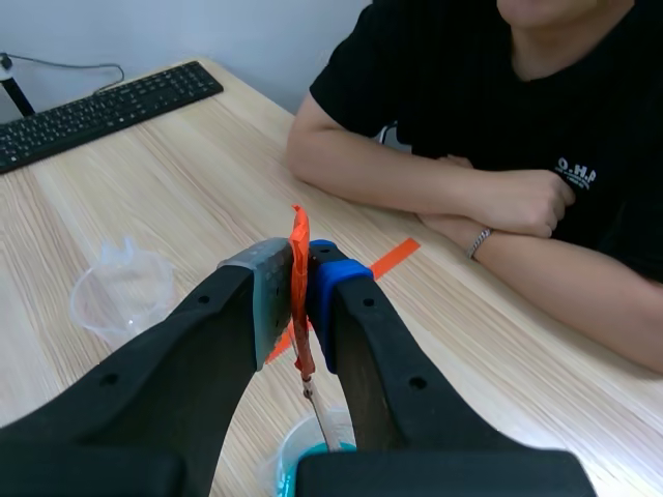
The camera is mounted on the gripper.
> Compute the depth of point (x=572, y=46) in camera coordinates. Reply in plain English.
In camera coordinates, point (x=572, y=46) has a depth of 400mm.
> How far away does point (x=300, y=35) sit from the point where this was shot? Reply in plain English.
The photo places point (x=300, y=35) at a depth of 828mm.
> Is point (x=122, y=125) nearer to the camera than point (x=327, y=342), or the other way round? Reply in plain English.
Between point (x=327, y=342) and point (x=122, y=125), the one closer to the camera is point (x=327, y=342).
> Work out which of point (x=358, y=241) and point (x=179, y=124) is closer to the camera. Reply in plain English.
When point (x=358, y=241) and point (x=179, y=124) are compared by distance to the camera, the closer is point (x=358, y=241).
